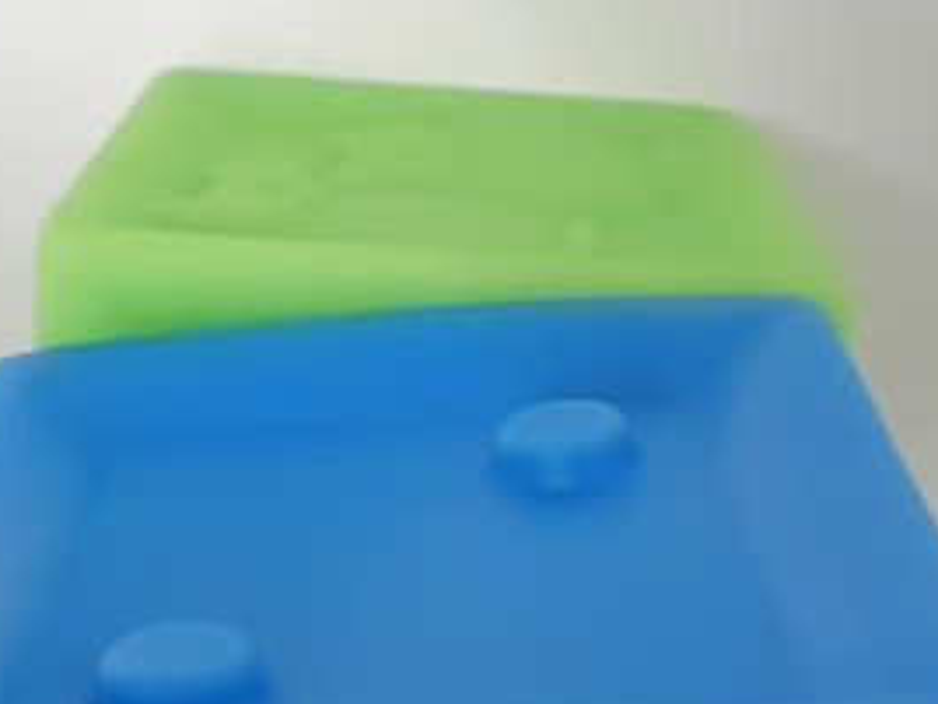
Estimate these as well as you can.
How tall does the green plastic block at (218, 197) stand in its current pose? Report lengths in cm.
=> It's 5.1cm tall.
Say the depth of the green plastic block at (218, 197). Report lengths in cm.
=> Approximately 12.4cm.
